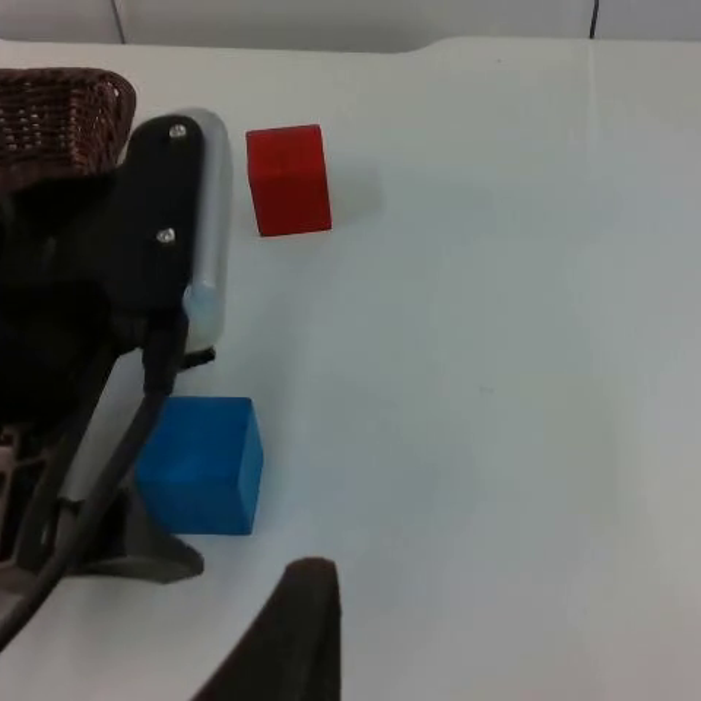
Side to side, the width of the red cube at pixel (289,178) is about 48 mm.
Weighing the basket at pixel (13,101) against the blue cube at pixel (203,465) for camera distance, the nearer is the blue cube.
